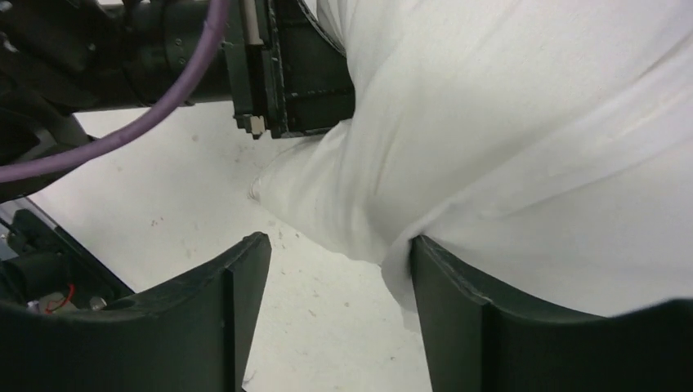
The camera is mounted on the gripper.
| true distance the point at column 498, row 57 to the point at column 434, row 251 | 7.0 centimeters |
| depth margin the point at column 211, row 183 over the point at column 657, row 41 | 31.3 centimeters |
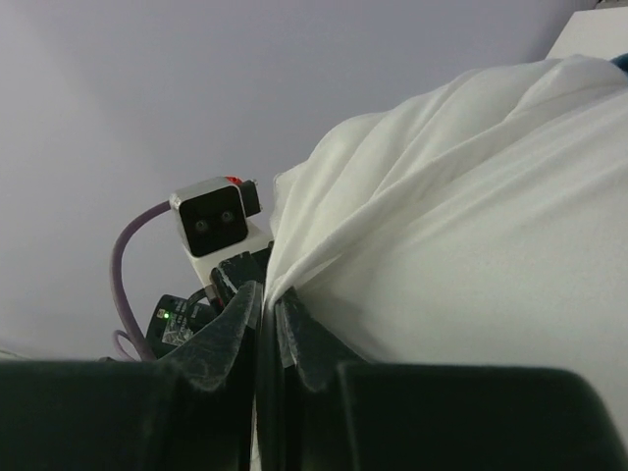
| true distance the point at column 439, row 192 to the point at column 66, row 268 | 82.1 centimeters |
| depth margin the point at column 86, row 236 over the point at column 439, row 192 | 60.2 centimeters |
